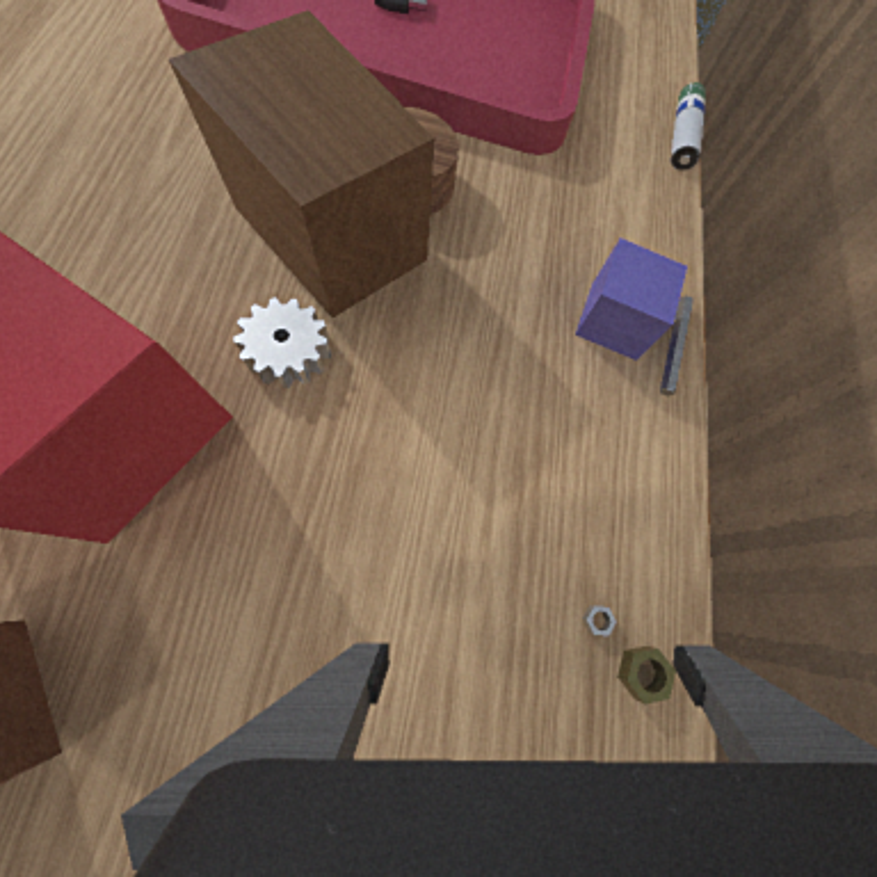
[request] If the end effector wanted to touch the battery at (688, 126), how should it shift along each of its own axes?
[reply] Right 3.6 inches; up 7.3 inches; forward 6.7 inches
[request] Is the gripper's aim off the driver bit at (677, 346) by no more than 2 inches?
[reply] Nope
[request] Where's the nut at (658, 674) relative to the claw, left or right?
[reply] Right
